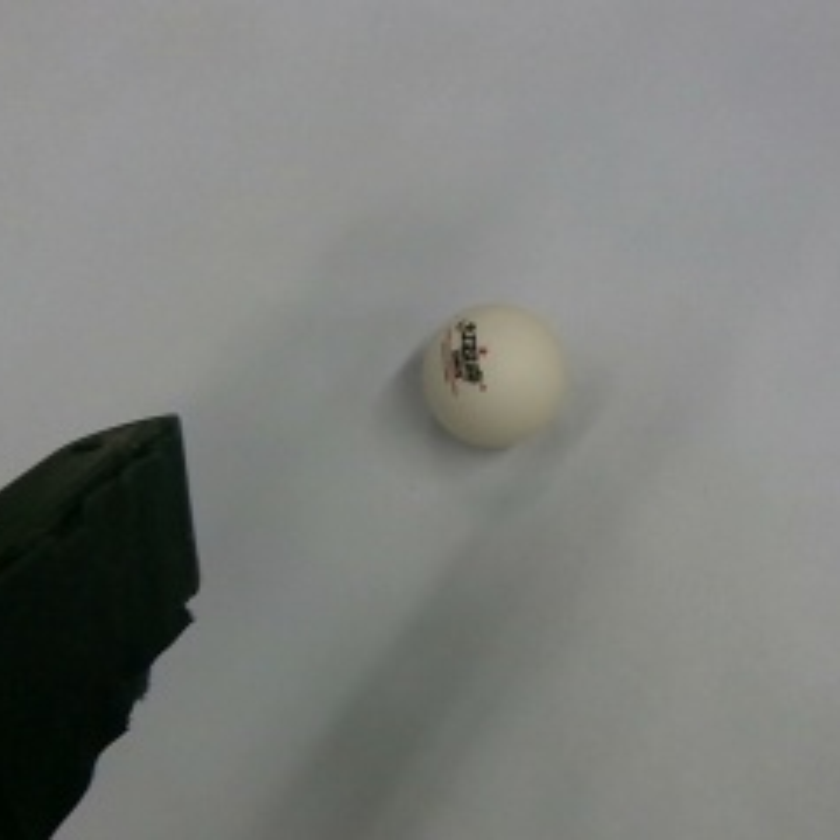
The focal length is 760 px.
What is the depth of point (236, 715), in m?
0.21
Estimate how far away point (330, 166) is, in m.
0.26
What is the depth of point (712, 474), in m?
0.23
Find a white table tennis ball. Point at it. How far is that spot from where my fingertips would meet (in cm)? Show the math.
Where the fingertips would meet: pixel (558, 471), depth ≈ 11.4 cm
White table tennis ball: pixel (495, 358), depth ≈ 19.7 cm
Forward = object depth - fingertip depth = 19.7 - 11.4 = 8.3 cm
Right of the fingertips ≈ -0.9 cm
Down from the fingertips ≈ -2.4 cm
Straight-line distance = sqrt(forward^2 + right^2 + down^2) = sqrt(8.3^2 + (-0.9)^2 + (-2.4)^2) = 8.7 cm
